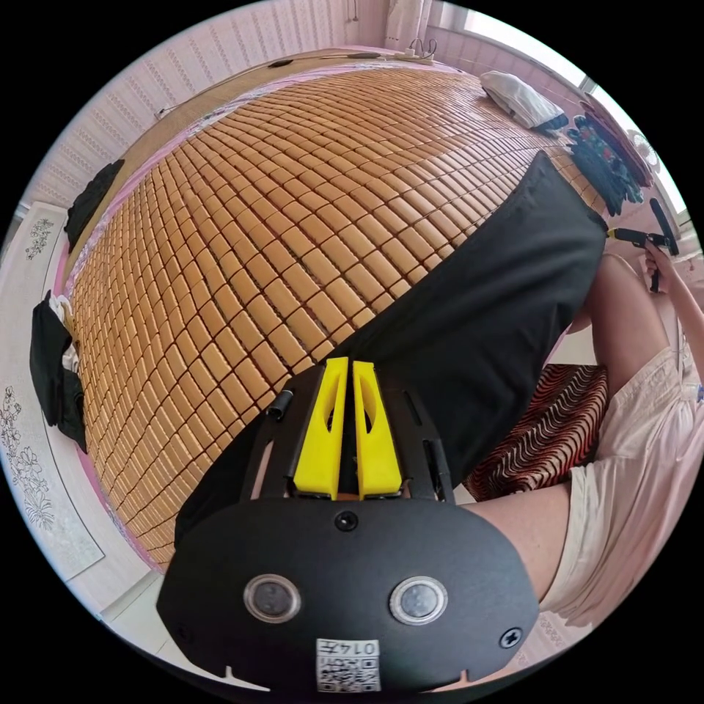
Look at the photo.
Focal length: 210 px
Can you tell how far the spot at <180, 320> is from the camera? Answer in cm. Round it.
19

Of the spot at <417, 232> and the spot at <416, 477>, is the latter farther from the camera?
nope

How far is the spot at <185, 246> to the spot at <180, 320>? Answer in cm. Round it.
11

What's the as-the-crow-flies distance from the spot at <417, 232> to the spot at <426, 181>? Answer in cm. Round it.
10

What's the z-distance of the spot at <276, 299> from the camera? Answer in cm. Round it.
19

